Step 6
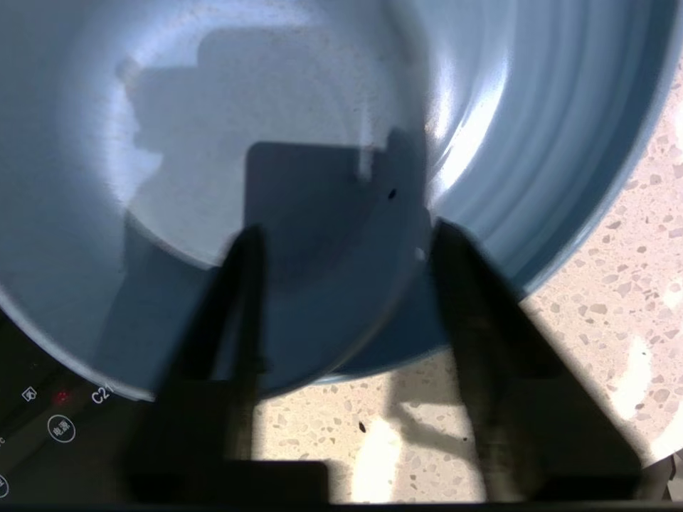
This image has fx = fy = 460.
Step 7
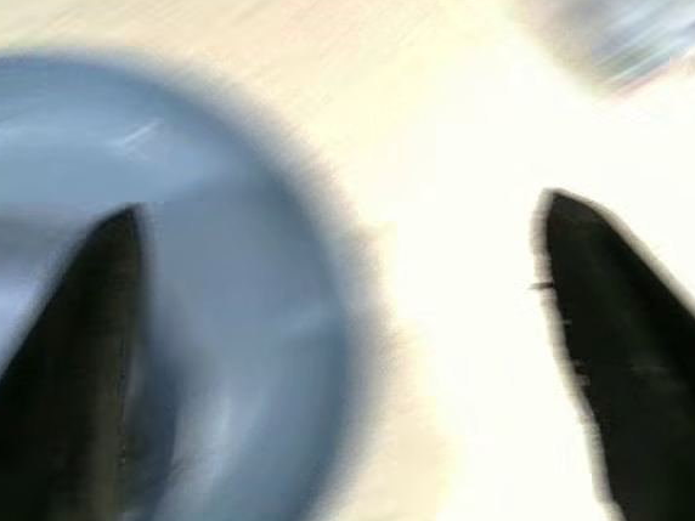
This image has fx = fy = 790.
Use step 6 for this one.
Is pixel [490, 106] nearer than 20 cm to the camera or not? yes
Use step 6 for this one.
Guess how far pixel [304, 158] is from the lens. 15.0 cm
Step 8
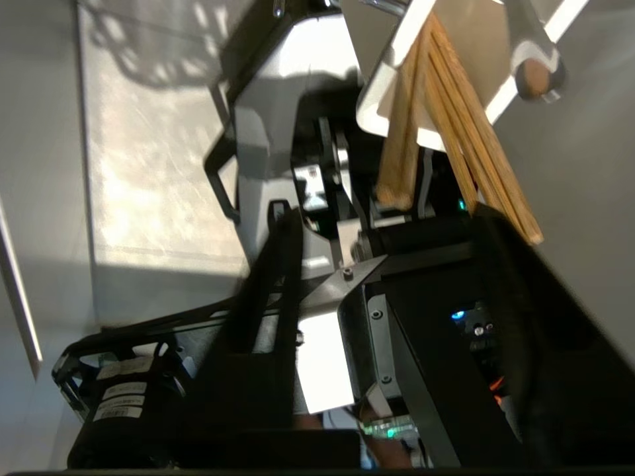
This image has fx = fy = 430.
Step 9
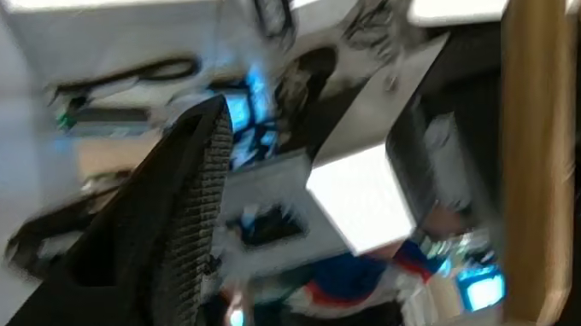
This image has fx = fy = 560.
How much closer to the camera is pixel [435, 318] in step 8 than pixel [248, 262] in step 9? 9.7 cm
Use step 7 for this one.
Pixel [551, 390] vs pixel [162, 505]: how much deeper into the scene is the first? 6.0 cm
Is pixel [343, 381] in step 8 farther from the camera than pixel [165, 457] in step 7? yes
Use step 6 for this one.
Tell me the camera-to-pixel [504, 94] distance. 13.8 cm
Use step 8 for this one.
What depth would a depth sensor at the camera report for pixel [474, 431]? 29.1 cm
